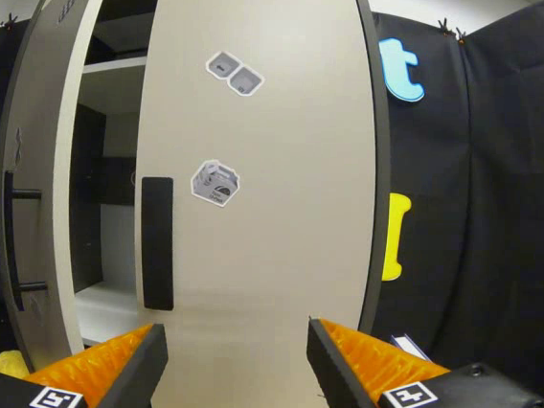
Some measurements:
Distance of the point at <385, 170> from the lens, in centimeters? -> 30.6
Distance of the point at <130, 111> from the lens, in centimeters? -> 57.0
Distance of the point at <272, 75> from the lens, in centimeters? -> 27.9
